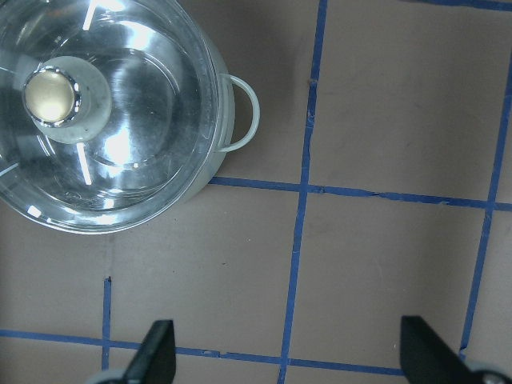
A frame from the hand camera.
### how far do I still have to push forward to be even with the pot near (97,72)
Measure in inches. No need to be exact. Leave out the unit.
6

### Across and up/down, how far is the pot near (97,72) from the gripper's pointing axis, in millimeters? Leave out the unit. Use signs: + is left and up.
(+142, +138)

